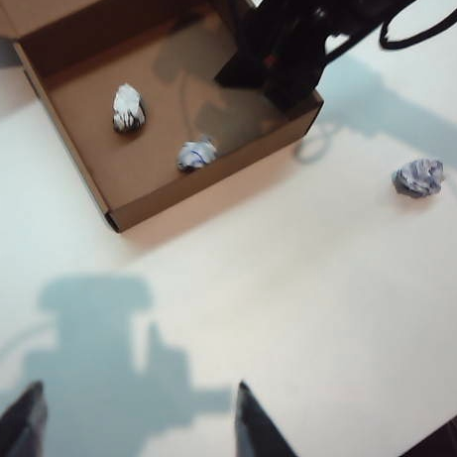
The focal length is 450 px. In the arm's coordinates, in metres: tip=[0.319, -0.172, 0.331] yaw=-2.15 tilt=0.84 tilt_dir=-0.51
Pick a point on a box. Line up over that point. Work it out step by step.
Box: at (158, 36)
Going straight down, the gripper lands at: (192, 382)
Offset right in the image ≈ -0.042 m
Offset up in the image ≈ 0.338 m
Image right, in the arm's axes = (cos(yaw), sin(yaw)) = (cos(-2.15), sin(-2.15)) = (-0.547, -0.837)
Image up, in the arm's axes = (-sin(yaw), cos(yaw)) = (0.837, -0.547)
Move = offset right * image right + offset up * image up = -0.042 * (-0.547, -0.837) + 0.338 * (0.837, -0.547) = (0.306, -0.150) m
Goal = tip + move = (0.319, -0.172) + (0.306, -0.150) = (0.625, -0.322) m
Distance to move = sqrt(0.306^2 + (-0.150)^2) = 0.341 m
Lined up before moving (within 0.02 m)? 0.341 >= 0.02, so no
